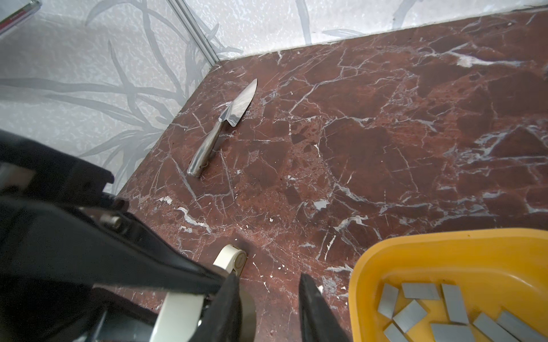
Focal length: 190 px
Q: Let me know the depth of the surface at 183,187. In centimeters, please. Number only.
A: 43.3
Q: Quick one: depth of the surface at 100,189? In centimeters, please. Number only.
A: 10.8
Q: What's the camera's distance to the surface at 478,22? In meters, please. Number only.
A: 0.310
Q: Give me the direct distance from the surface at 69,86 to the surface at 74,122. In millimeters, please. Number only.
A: 83
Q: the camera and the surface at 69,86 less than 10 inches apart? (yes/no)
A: no
